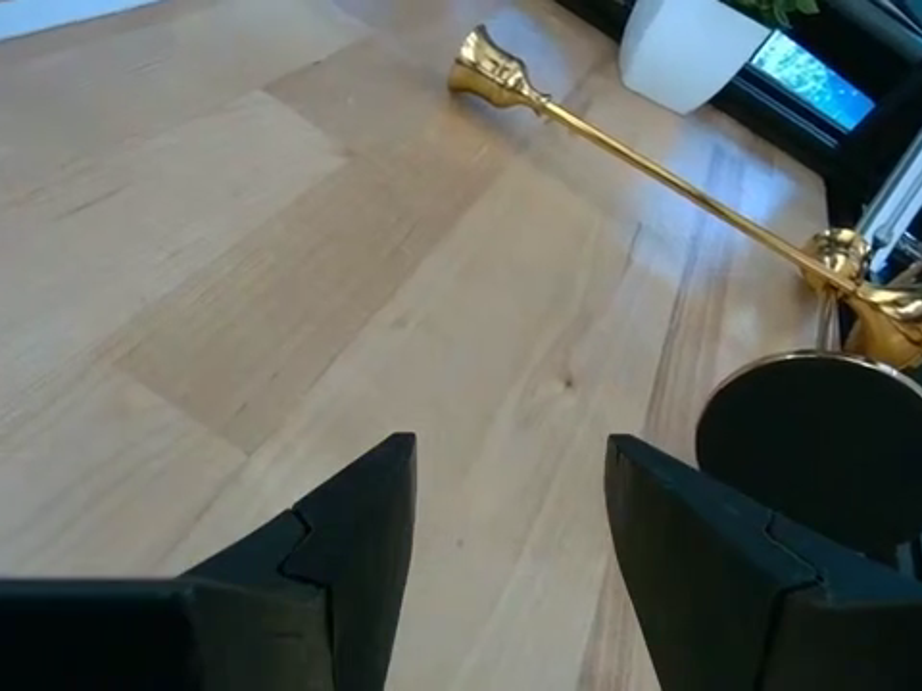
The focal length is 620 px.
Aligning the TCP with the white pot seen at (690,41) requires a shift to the right.
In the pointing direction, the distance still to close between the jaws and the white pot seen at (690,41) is thirty-two centimetres.
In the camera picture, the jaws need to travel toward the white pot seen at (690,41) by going up.
